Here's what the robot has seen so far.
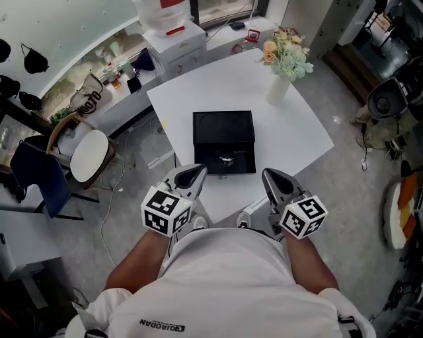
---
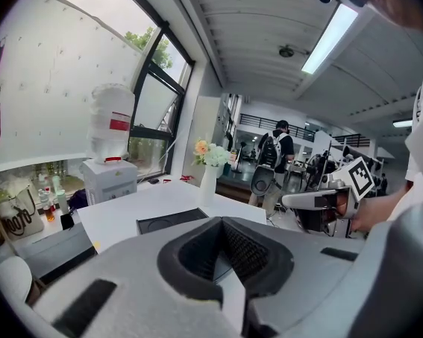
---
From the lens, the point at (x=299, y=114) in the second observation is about 3.77 metres away.
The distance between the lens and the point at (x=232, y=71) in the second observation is 2.14 metres.
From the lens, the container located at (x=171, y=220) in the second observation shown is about 0.37 metres away.
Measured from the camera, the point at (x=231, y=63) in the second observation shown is 1.85 metres away.
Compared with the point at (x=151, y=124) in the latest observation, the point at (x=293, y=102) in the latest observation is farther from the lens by 0.58 metres.
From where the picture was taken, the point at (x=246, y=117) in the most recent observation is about 4.54 metres away.
